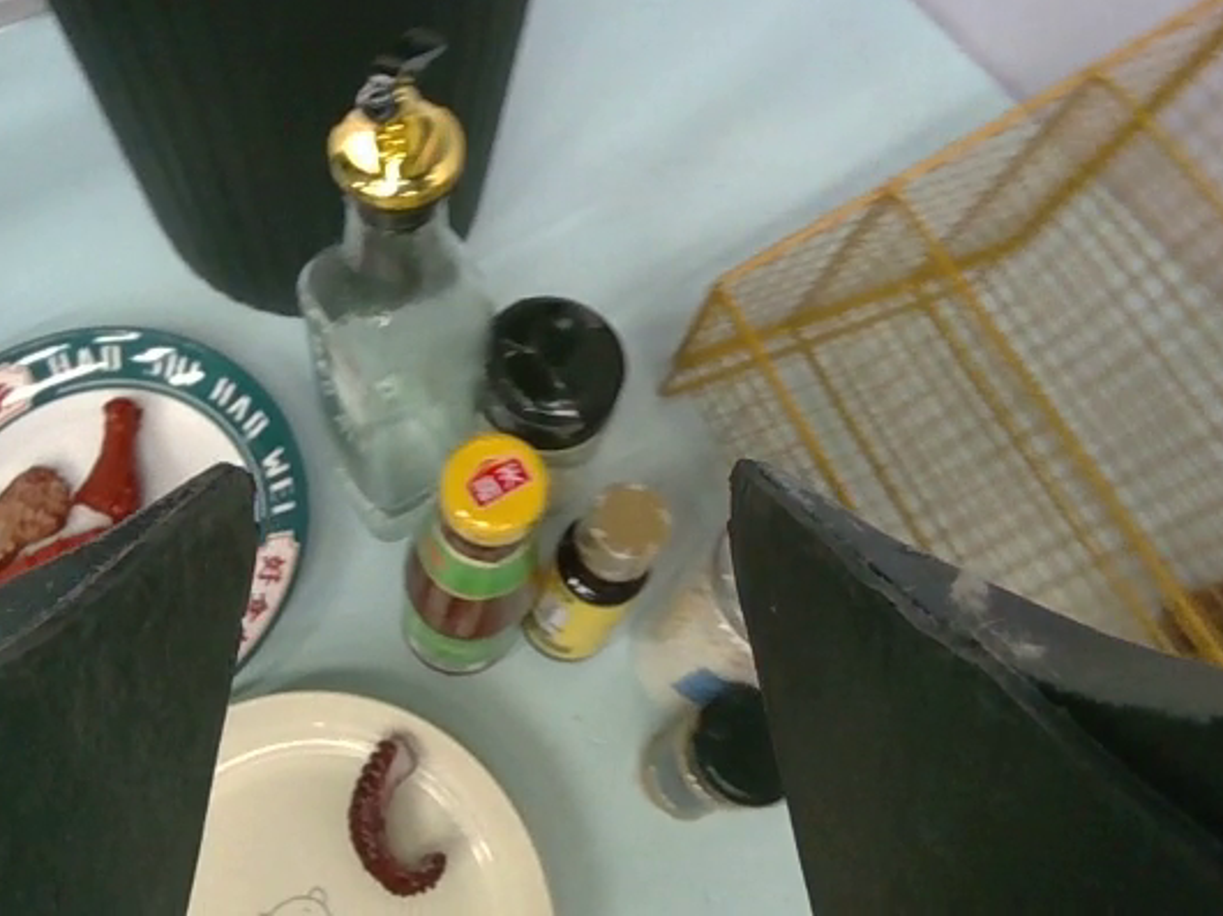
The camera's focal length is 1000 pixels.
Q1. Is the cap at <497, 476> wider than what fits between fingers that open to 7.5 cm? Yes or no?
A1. No

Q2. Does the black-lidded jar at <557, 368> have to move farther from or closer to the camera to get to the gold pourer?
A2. closer

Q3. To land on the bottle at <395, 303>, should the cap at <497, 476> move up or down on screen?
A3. up

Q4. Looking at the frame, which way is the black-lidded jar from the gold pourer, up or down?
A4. down

